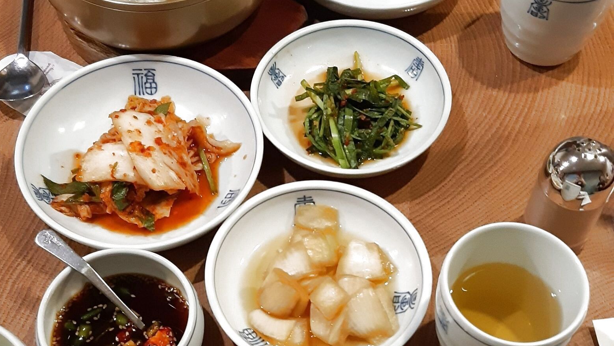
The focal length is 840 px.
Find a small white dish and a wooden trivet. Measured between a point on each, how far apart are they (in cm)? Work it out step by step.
Small white dish: pixel (92, 120), depth ≈ 58.1 cm
Wooden trivet: pixel (227, 45), depth ≈ 59.4 cm
Difference across the image ≈ 10.8 cm
Depth difference = 59.4 - 58.1 = 1.3 cm
Distance = sqrt(difference across the image^2 + depth difference^2) = sqrt(10.8^2 + 1.3^2) = 10.9 cm
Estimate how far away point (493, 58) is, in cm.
59.7
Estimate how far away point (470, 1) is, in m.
0.62
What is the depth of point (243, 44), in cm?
59.3
